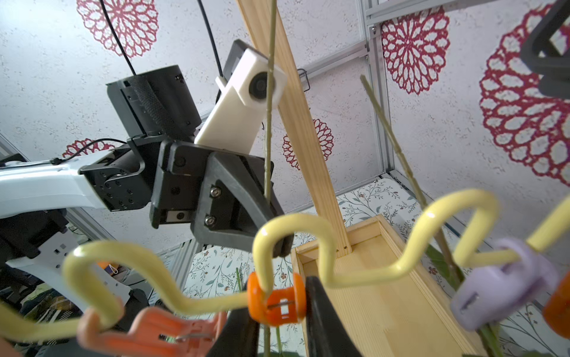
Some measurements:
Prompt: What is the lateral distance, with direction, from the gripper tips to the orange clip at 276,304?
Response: 0.3 centimetres left

